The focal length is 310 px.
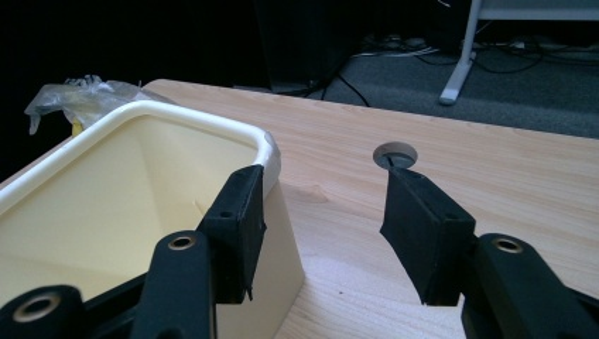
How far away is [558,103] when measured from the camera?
1289 mm

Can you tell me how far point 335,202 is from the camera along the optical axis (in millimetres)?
327

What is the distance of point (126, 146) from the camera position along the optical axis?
0.252 metres

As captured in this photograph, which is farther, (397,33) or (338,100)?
(397,33)

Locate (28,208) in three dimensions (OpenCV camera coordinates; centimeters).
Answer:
(-18.4, 2.7, 20.7)

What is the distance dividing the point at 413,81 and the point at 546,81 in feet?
1.906

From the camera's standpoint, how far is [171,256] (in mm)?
63

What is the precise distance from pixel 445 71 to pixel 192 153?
169.5 cm

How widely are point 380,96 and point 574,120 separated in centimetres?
78.2

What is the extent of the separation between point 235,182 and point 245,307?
13.6cm

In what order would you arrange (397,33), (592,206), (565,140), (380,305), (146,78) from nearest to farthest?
1. (380,305)
2. (592,206)
3. (565,140)
4. (146,78)
5. (397,33)

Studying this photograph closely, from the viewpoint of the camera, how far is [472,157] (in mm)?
334

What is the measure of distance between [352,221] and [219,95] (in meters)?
0.360

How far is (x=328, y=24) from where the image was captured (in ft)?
5.057

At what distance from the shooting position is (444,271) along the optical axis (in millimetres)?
73

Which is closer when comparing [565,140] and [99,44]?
[565,140]

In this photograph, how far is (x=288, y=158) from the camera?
1.285 feet

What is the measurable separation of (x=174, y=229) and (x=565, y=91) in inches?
67.05

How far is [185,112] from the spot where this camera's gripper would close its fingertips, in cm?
14.9

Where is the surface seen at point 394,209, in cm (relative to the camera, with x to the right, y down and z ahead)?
(2.9, 1.2, 9.3)

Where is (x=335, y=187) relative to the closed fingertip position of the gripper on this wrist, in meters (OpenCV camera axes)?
(0.032, 0.013, 0.231)

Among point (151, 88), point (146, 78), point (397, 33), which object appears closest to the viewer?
point (151, 88)

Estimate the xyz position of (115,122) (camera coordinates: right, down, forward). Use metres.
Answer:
(-0.145, -0.037, 0.241)

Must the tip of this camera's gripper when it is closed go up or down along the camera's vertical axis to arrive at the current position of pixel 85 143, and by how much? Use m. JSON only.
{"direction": "up", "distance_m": 0.026}

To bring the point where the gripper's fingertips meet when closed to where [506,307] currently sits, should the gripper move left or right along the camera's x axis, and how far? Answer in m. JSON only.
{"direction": "right", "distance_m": 0.027}

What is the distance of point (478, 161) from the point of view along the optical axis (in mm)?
330
